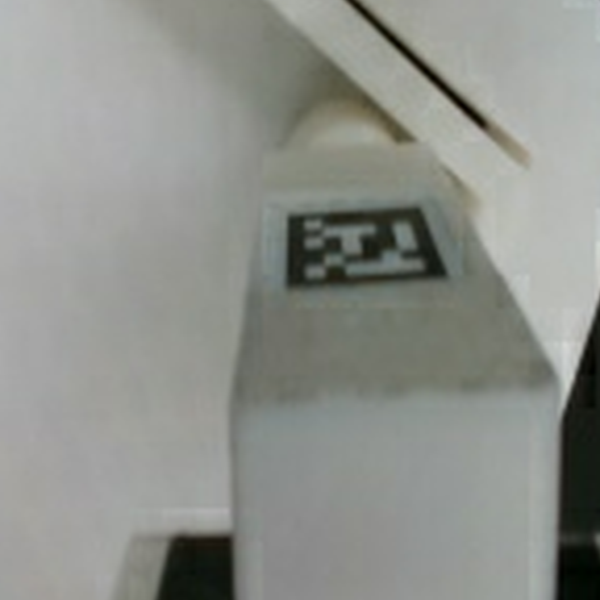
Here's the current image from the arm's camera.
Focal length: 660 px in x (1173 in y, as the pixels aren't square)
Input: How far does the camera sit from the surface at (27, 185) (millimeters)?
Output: 147 mm
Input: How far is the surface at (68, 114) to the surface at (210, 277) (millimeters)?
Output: 36 mm
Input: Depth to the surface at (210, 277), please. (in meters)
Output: 0.151 m
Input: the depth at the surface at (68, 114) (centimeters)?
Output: 14.5 cm
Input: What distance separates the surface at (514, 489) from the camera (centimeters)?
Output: 6.1 cm
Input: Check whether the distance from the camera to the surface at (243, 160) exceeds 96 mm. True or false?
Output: true
